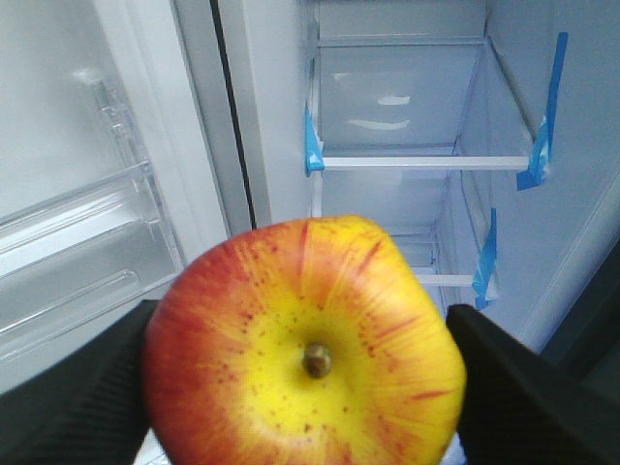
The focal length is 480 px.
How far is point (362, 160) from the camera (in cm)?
59.9
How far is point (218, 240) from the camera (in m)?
0.38
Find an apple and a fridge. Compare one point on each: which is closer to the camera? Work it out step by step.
Apple: pixel (304, 339), depth ≈ 9.4 cm
Fridge: pixel (388, 96), depth ≈ 90.7 cm
Comparison: 9.4 < 90.7
Closer: apple
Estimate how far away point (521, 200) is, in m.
0.66
